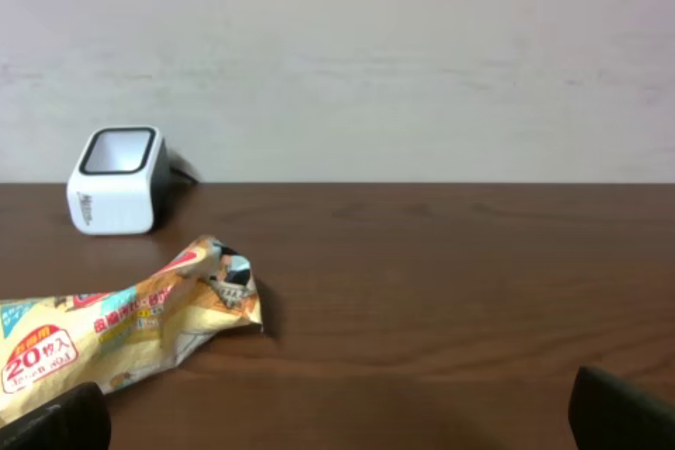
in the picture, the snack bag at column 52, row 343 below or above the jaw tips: Above.
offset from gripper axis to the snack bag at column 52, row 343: Left: 6.1 inches, down: 3.2 inches.
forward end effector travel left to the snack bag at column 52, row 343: 5.3 inches.
